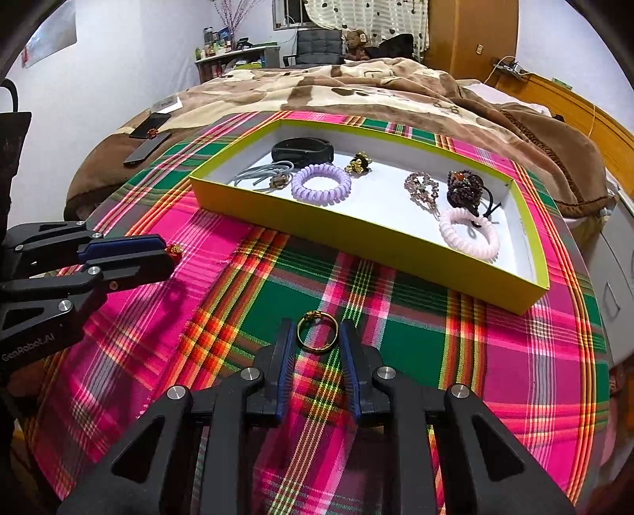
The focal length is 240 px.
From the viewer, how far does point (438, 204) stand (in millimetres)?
195

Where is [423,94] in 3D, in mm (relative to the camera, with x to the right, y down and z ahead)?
(450, -712, 754)

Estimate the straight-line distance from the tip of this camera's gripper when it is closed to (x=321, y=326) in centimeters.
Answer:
0.4

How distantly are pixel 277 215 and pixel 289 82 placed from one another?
0.900 meters

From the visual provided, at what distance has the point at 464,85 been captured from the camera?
3.489 feet

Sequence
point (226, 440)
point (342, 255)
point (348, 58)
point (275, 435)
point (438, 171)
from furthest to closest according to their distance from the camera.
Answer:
point (348, 58) → point (438, 171) → point (342, 255) → point (275, 435) → point (226, 440)

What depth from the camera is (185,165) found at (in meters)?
0.259

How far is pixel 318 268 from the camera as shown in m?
0.155

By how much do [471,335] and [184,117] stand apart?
0.826 m

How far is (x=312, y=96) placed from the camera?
0.633 m

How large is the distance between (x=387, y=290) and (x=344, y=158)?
166 mm

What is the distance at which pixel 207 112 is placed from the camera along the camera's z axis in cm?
57.2

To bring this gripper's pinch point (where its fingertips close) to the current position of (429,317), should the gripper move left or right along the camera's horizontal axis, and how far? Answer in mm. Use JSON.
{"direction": "right", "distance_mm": 66}

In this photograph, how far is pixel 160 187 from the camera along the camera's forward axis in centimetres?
23.1

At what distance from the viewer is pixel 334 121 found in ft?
1.084

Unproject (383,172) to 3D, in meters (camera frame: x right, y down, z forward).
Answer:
(0.068, -0.093, 0.226)

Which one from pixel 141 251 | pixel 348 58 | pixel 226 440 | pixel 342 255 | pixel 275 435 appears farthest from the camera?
pixel 348 58

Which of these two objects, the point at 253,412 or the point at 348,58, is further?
the point at 348,58

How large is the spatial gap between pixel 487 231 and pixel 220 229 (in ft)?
0.719

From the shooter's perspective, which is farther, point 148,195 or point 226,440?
point 148,195

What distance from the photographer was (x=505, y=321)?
12.4cm

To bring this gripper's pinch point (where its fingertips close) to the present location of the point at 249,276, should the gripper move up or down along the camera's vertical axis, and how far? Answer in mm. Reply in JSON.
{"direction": "up", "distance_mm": 29}

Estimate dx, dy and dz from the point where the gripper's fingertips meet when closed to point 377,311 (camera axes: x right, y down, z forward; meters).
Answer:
(0.035, -0.010, 0.006)

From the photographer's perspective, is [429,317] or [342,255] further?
[342,255]

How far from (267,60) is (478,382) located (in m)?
2.529

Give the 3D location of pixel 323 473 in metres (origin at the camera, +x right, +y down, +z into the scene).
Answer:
(0.004, 0.096, 0.081)

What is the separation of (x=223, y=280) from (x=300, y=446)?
4.31 inches
